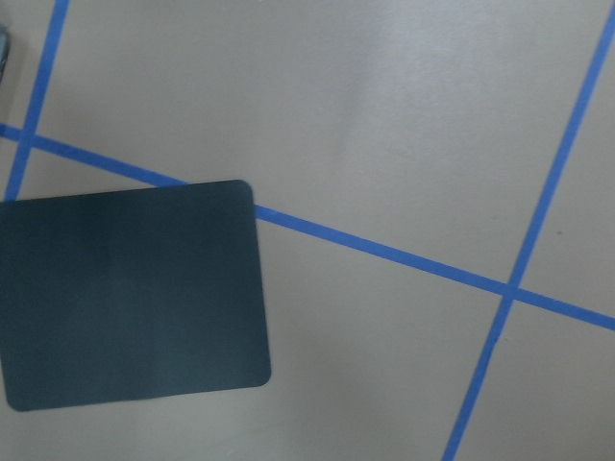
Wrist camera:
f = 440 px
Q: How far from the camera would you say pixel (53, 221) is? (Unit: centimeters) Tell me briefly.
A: Relative to the camera, pixel (53, 221) sits at a depth of 33.5 cm.
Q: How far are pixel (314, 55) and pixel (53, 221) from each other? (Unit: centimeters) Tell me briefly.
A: The estimated distance from pixel (53, 221) to pixel (314, 55) is 23.4 cm.
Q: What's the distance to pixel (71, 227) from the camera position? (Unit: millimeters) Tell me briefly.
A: The estimated depth of pixel (71, 227) from the camera is 336 mm.
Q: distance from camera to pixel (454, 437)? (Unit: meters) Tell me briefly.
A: In this image, the depth of pixel (454, 437) is roughly 0.365 m.
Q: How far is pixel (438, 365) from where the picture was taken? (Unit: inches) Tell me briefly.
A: The distance from the camera to pixel (438, 365) is 14.1 in.
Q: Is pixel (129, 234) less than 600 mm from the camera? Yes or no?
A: yes
